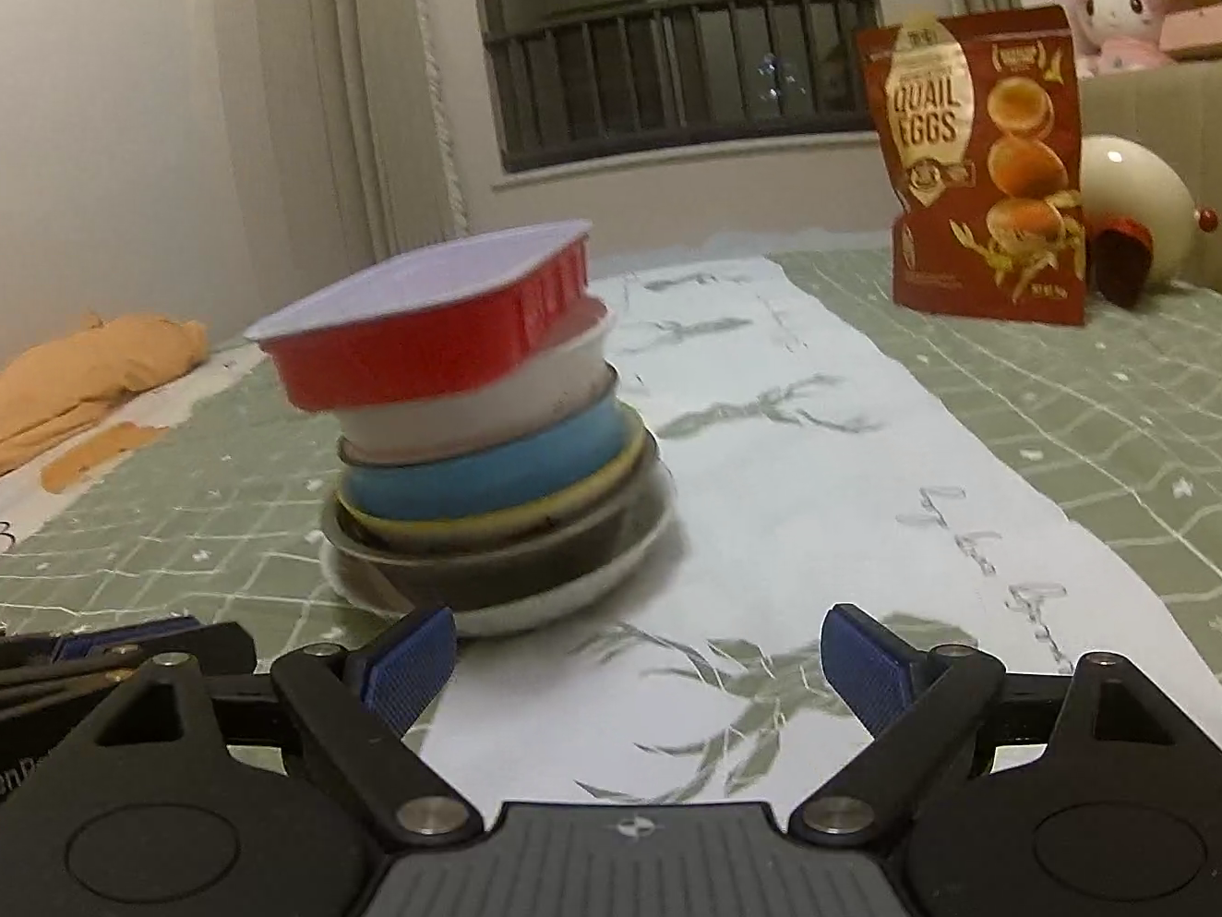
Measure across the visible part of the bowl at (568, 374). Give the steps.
Physical size: about 11.9 cm
Edge pixels: (351, 459), (604, 345)
Size in the image = sqrt((604 - 351)^2 + (459 - 345)^2) = 277 px
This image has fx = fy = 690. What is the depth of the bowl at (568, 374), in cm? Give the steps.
Distance from the camera = focal length * physical size / size in the image = 690 * 11.9 / 277 = 29.6 cm
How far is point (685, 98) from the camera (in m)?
2.215
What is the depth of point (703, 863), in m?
0.049
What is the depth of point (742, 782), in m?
0.201
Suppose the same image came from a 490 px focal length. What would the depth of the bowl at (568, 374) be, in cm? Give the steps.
Distance from the camera = focal length * physical size / size in the image = 490 * 11.9 / 277 = 21.1 cm
